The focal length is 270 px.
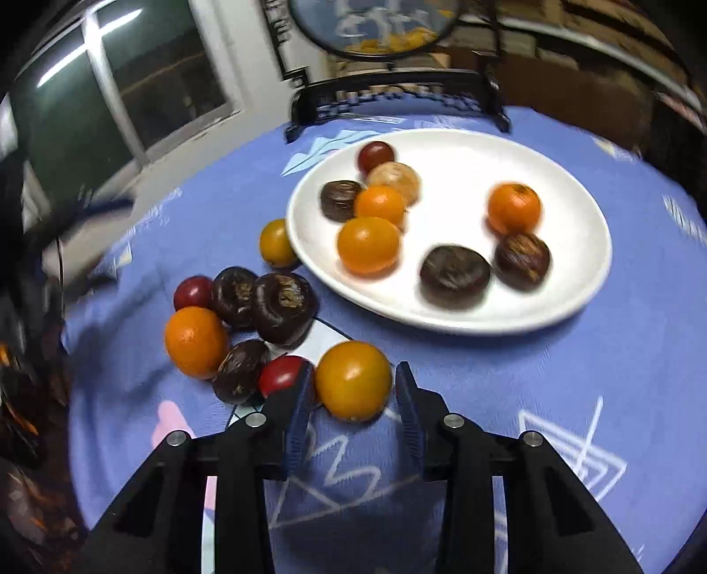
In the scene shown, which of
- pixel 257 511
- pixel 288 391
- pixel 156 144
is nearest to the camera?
pixel 257 511

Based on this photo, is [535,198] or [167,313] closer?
[535,198]

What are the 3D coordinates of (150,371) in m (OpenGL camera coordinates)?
(-0.167, -0.058, -0.169)

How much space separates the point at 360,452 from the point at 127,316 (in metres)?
0.273

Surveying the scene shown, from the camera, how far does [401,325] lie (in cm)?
15.9

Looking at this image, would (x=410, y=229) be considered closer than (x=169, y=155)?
Yes

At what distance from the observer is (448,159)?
0.252 m

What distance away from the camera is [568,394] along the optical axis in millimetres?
109

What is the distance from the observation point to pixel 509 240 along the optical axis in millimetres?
146

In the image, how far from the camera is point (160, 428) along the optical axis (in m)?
0.138

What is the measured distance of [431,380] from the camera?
5.33 inches

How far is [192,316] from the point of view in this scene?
138 millimetres

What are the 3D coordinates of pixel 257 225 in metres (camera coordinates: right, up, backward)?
(-0.099, 0.076, -0.257)

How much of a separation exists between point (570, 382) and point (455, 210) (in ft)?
0.517

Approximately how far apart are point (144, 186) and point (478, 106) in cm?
129.5

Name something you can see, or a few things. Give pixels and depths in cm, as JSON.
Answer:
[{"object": "white plate", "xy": [588, 283], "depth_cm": 11.1}, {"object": "yellow-orange fruit", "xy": [354, 380], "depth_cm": 11.1}, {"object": "lone yellow fruit", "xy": [276, 243], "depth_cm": 18.8}, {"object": "small red fruit", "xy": [283, 375], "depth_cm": 12.5}]

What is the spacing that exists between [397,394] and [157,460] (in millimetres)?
98

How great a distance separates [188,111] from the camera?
910mm
